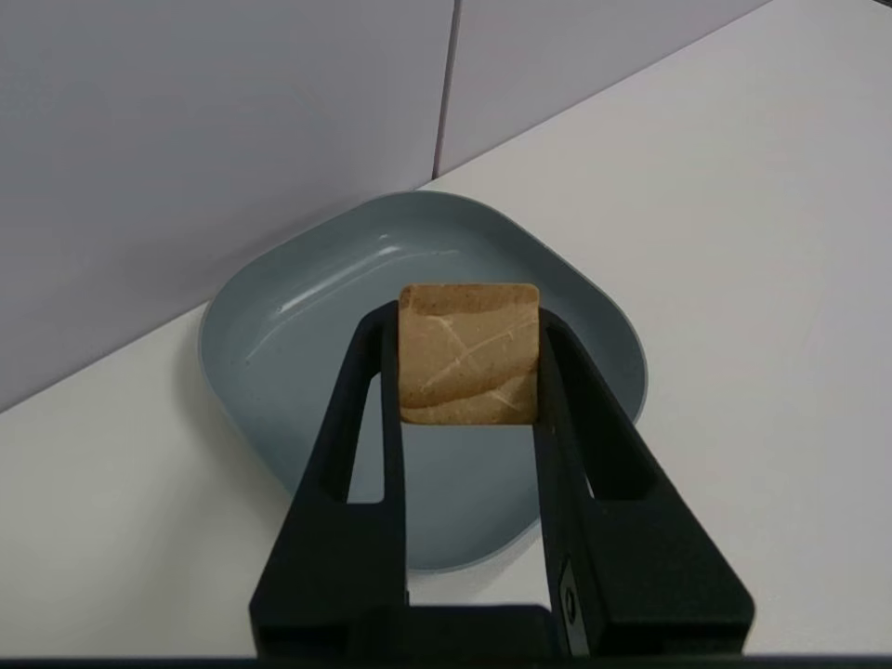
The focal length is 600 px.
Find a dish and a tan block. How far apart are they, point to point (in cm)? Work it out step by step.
Dish: at (317, 371), depth ≈ 22.0 cm
Tan block: at (468, 358), depth ≈ 11.0 cm
Gap across the image ≈ 4.5 cm
Depth gap = 22.0 - 11.0 = 11.0 cm
Distance = √(gap across the image² + depth gap²) = √(4.5² + 11.0²) = 11.9 cm
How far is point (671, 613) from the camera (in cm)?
6.2
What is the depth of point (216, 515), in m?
0.194
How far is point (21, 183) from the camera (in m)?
0.171
